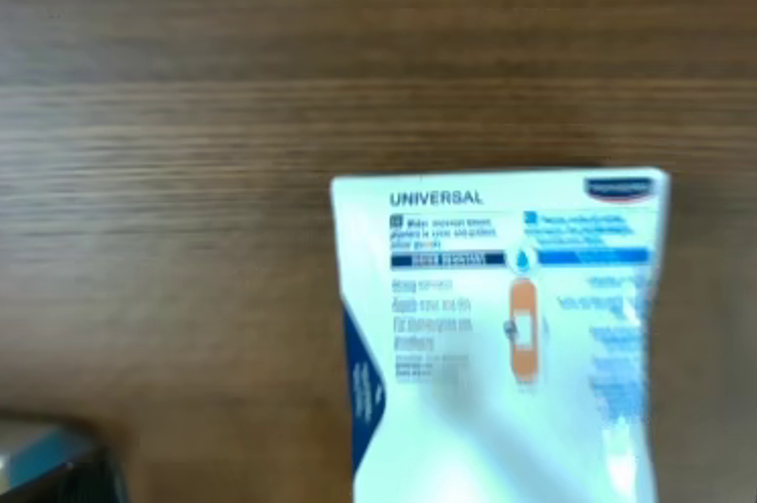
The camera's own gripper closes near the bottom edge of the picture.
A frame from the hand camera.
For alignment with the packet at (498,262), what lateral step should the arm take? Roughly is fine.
9 millimetres right.
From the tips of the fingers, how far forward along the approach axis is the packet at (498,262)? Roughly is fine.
Roughly 71 millimetres.
